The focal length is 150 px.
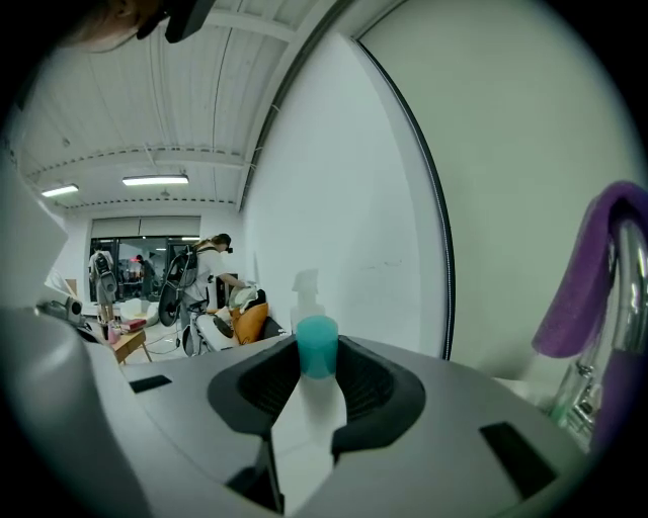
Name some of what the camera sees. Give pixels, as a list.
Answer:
- teal cap (317, 347)

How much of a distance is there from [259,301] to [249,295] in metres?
0.148

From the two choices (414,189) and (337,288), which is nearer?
(414,189)

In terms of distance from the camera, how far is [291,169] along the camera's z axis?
78.9 centimetres

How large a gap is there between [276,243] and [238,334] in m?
0.716

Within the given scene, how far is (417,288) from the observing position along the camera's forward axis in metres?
0.251

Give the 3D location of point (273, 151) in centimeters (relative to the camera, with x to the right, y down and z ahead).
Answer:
(-42.8, -101.6, 116.8)

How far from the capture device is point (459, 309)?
0.994 ft

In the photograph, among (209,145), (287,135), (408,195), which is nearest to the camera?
(408,195)

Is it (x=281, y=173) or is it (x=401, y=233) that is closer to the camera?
(x=401, y=233)

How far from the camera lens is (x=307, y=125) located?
62.8cm

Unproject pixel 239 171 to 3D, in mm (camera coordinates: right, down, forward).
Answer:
(-1491, -1680, 2348)

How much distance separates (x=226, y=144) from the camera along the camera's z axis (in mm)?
1660

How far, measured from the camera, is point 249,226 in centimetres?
227.2

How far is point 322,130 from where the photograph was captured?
0.511 meters

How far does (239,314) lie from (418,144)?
1.635 m

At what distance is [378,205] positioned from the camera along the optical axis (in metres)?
0.323

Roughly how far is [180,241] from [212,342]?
357.4 cm
